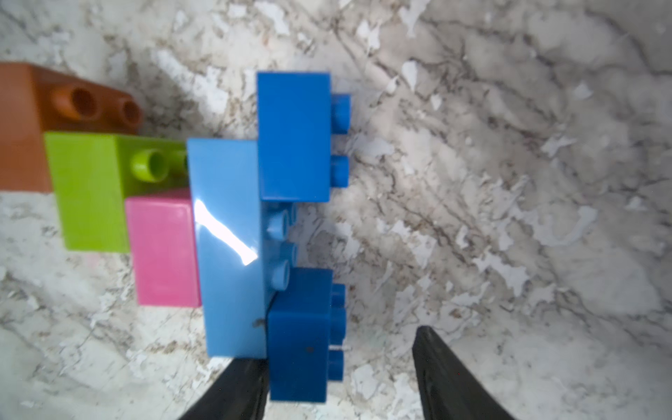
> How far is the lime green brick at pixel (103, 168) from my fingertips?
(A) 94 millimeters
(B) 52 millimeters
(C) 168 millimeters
A
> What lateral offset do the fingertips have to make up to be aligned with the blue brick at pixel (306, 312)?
left: 10 millimeters
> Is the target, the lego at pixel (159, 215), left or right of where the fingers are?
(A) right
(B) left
B
